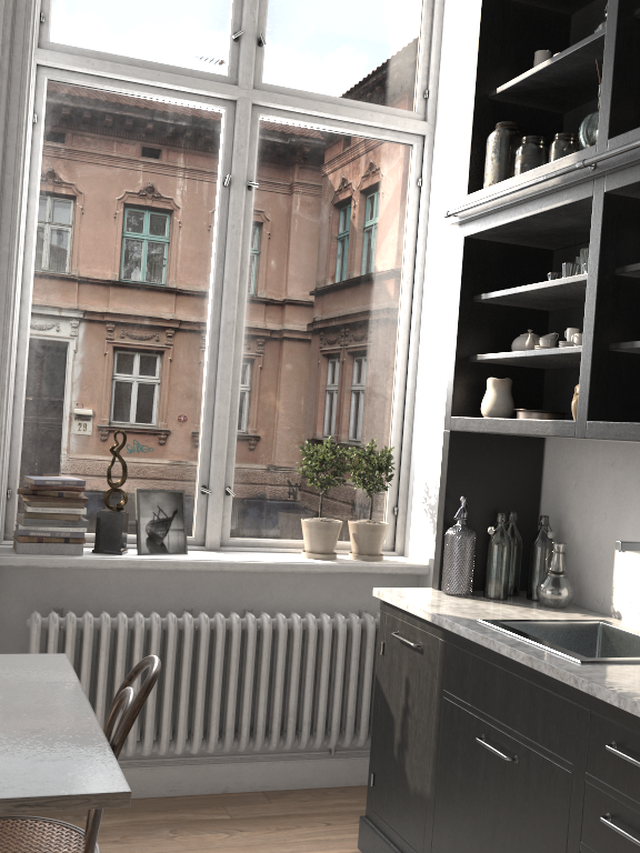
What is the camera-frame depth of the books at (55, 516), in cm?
381.5
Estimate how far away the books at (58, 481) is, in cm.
382.1
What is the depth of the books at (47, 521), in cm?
381.8
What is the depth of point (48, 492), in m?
3.799
